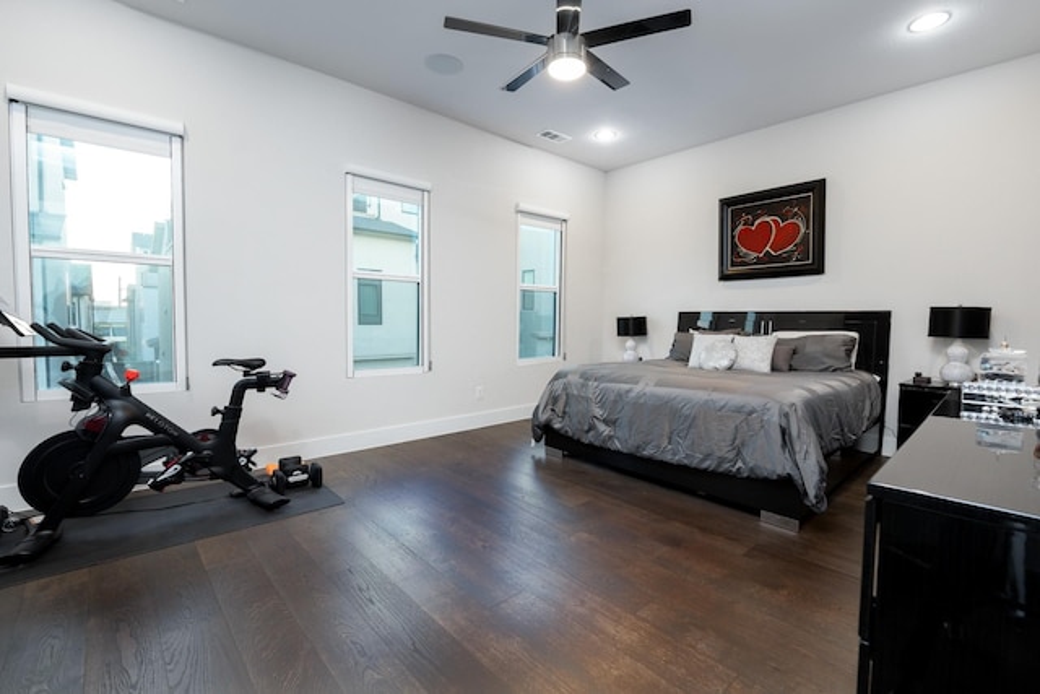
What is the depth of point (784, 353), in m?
3.92
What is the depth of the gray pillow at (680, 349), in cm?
475.4
